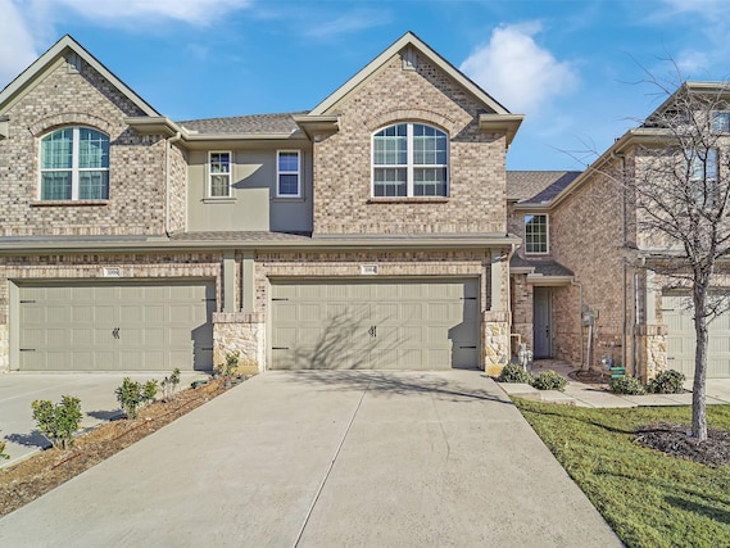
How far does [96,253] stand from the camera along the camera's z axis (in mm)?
10836

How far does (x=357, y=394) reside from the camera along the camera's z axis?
8.20m

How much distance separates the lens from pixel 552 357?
15103 mm

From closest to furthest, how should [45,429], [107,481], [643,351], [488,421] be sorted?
[107,481]
[45,429]
[488,421]
[643,351]

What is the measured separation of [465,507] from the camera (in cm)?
393

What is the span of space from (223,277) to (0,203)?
6109 millimetres

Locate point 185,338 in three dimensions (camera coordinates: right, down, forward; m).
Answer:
(-4.52, 1.62, 10.86)

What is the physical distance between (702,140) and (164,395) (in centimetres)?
986

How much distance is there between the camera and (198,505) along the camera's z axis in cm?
406

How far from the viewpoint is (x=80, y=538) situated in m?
3.57

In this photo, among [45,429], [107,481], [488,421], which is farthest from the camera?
[488,421]

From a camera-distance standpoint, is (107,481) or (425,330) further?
(425,330)

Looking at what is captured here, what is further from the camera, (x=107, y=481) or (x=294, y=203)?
(x=294, y=203)

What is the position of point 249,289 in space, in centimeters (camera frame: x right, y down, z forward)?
(-285, 38, 1062)

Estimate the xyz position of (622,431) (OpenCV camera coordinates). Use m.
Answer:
(3.91, 2.39, 6.32)

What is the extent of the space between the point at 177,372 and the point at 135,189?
508 centimetres

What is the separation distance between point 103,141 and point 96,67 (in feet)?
6.21

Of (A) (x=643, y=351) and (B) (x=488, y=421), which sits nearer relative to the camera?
(B) (x=488, y=421)

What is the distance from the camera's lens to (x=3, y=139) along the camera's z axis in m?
11.2

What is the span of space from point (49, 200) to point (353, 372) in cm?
889

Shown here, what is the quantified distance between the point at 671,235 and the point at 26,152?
46.8 feet

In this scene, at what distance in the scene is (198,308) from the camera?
35.7 ft

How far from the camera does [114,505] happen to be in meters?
4.12
